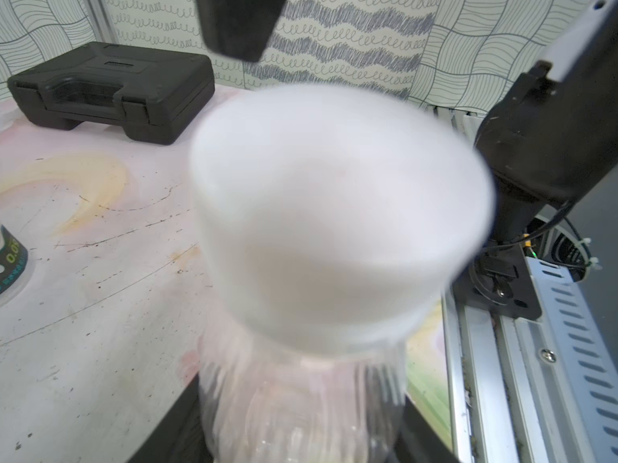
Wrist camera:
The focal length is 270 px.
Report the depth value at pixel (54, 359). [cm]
19.6 centimetres
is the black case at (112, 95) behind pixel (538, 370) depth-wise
Yes
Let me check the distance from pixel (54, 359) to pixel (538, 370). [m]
0.382 metres
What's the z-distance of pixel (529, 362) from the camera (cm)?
23.5 centimetres
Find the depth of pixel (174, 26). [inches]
21.8 inches
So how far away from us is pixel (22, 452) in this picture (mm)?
161 millimetres
